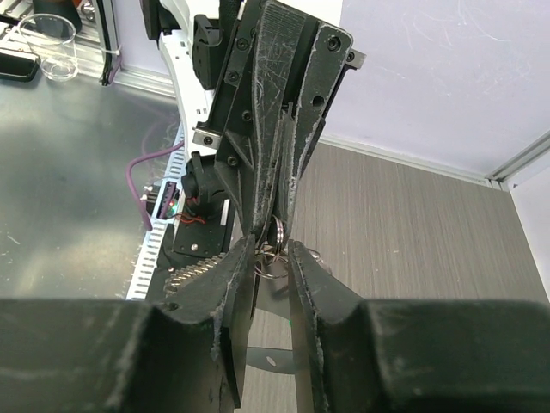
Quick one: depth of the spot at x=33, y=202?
53.4 centimetres

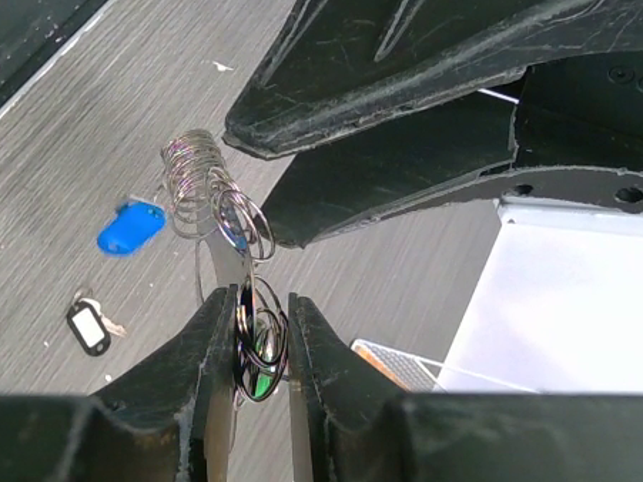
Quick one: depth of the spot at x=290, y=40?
13.3 centimetres

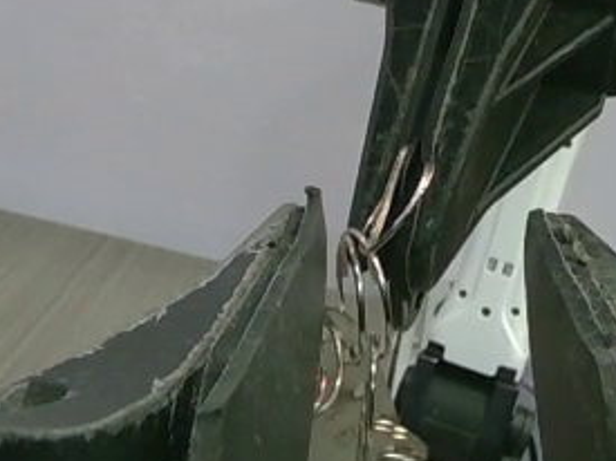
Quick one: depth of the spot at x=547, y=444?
12.3 centimetres

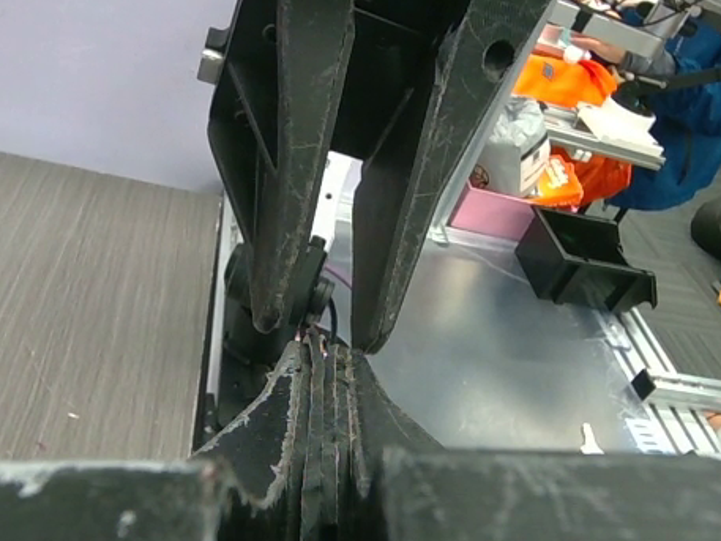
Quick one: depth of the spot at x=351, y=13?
14.3 centimetres

